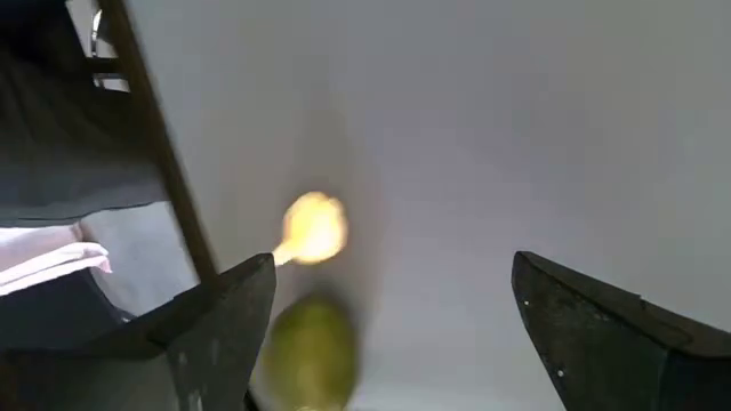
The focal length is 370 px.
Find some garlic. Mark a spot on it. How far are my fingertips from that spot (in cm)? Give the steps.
Where the fingertips would meet: at (402, 269), depth ≈ 10.9 cm
Garlic: at (312, 227), depth ≈ 20.6 cm
Ahead = object depth - fingertip depth = 20.6 - 10.9 = 9.7 cm
Right of the fingertips ≈ -4.1 cm
Down from the fingertips ≈ -0.7 cm
Straight-line distance = sqrt(ahead^2 + right^2 + down^2) = sqrt(9.7^2 + (-4.1)^2 + (-0.7)^2) = 10.6 cm
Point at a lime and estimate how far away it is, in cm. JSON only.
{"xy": [316, 348], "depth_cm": 21.2}
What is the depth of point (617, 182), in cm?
15.1
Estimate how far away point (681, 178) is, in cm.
14.2
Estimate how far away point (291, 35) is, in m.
0.184
